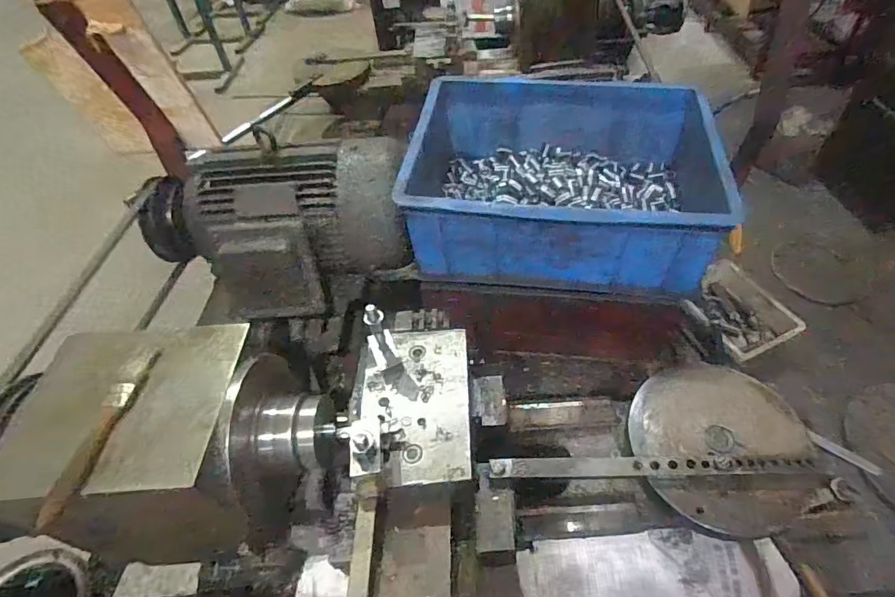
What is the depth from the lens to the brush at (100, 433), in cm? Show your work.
Edges: (151, 352), (40, 533)
Actual span parallel to the image plane ≈ 17.0 cm
Apparent span = √((151 − 40)² + (533 − 352)²) = 212 px
Focal length ≈ 480 px
Depth = focal length × actual span / apparent span = 480 × 17.0 / 212 = 38.5 cm
